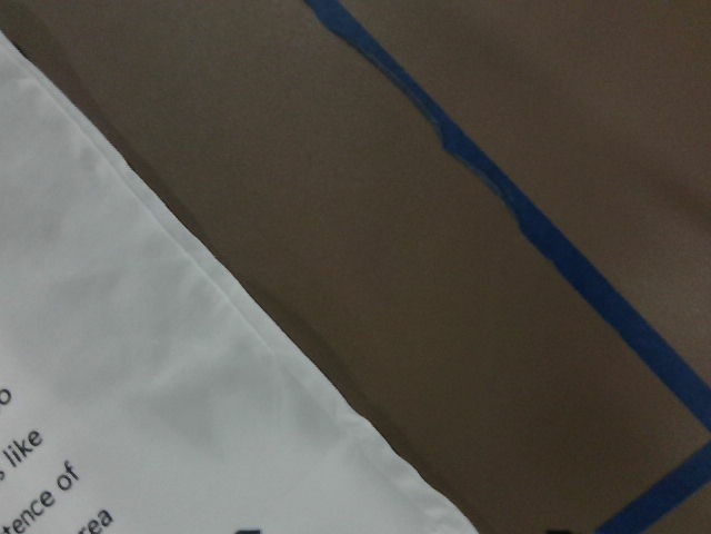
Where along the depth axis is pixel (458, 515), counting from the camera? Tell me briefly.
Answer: 7.3 inches or so.
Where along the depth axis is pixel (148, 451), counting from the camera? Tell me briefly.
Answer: 8.0 inches or so.
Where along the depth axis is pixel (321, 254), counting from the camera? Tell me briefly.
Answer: 7.8 inches or so.
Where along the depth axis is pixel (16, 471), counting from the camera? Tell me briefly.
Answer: 8.4 inches or so.
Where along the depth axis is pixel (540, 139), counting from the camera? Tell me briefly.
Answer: 7.2 inches or so.
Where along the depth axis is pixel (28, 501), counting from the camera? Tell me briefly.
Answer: 8.3 inches or so.
